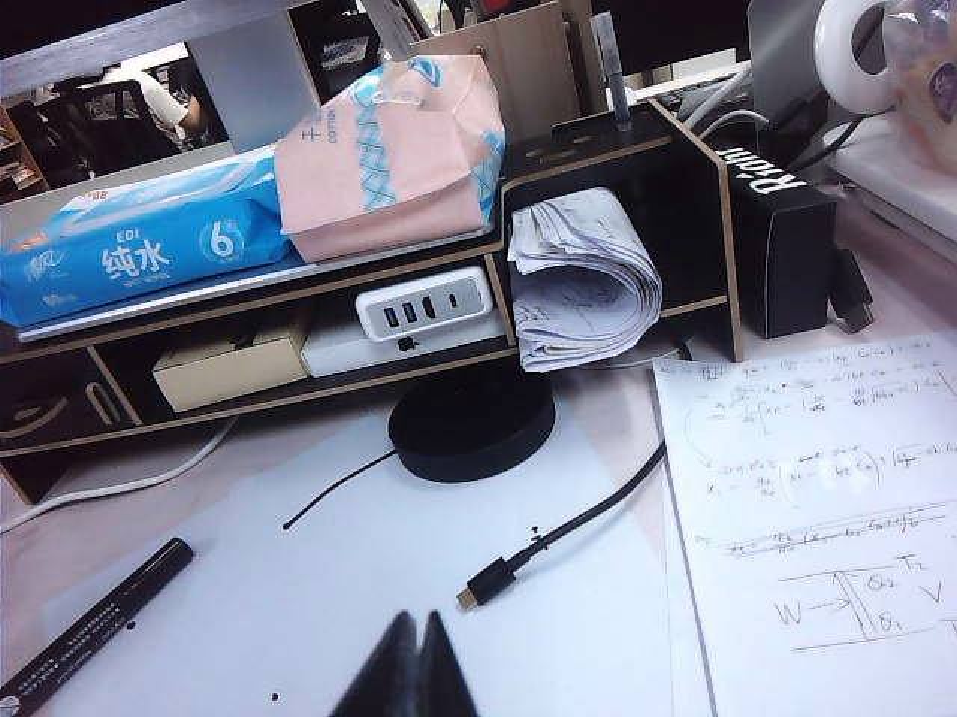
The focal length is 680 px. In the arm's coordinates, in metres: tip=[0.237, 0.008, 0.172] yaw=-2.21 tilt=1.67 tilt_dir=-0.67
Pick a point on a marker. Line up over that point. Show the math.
Marker: pixel (94, 625)
Where the gripper would land: below the image
Offset right in the image ≈ -0.227 m
Offset up in the image ≈ 0.169 m
Image right, in the arm's axes = (cos(yaw), sin(yaw)) = (cos(-2.21), sin(-2.21)) = (-0.597, -0.803)
Image up, in the arm's axes = (-sin(yaw), cos(yaw)) = (0.803, -0.597)
Move = offset right × image right + offset up × image up = -0.227 × (-0.597, -0.803) + 0.169 × (0.803, -0.597) = (0.271, 0.081) m
Goal = tip + move = (0.237, 0.008) + (0.271, 0.081) = (0.508, 0.089) m
Length of the move = √(0.271² + 0.081²) = 0.283 m
Lined up before moving (within 0.02 m)? 0.283 ≥ 0.02, so no
